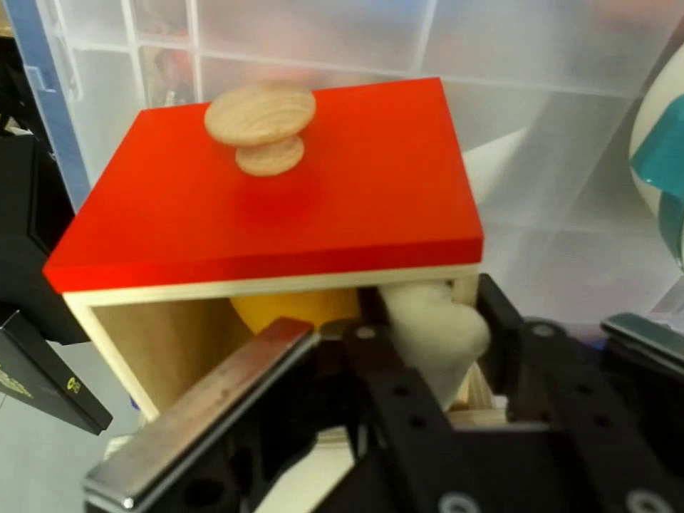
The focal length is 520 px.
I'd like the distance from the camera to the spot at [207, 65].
19.9 cm
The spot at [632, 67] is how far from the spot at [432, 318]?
14.3 cm
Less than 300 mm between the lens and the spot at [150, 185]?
yes
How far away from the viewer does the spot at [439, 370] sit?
10.4 cm
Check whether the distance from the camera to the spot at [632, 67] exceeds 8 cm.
yes
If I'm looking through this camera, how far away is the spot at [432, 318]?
13.0 cm
